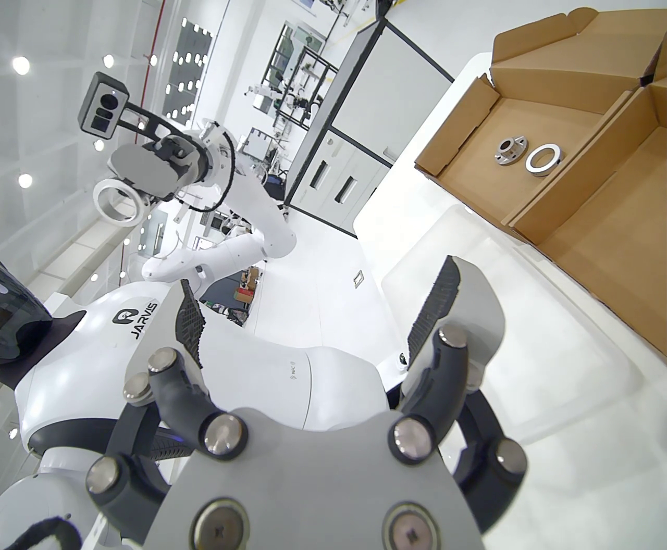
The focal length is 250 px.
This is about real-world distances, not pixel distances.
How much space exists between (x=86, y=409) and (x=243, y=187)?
407mm

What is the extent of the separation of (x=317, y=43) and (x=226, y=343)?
242.70 inches

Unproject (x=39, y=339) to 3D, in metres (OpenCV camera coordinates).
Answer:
(-0.452, 0.119, 0.385)

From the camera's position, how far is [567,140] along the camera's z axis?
0.345m

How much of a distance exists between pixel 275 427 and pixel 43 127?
561.5cm

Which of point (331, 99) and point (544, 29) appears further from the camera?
point (331, 99)

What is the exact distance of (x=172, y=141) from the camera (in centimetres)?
28.3

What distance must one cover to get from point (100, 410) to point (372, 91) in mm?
1065

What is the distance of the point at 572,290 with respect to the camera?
0.287m

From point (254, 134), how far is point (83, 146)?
9.776 ft

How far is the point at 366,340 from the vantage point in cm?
192.5

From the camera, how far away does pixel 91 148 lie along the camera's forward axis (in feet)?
14.572

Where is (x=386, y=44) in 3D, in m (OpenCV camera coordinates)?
(0.228, -0.738, 0.782)

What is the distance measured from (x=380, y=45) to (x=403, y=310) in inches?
33.87

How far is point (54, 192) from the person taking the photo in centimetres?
402.4

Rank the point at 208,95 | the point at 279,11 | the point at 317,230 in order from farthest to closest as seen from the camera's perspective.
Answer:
the point at 208,95 → the point at 279,11 → the point at 317,230

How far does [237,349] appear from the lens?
471 mm

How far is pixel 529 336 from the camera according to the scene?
1.031 ft

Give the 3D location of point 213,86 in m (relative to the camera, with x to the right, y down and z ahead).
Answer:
(-2.214, -3.840, 5.179)

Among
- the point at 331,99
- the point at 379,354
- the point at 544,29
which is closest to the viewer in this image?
the point at 544,29

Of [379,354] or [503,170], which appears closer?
[503,170]

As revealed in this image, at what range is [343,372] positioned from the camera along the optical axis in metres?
0.524

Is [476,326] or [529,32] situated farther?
[529,32]
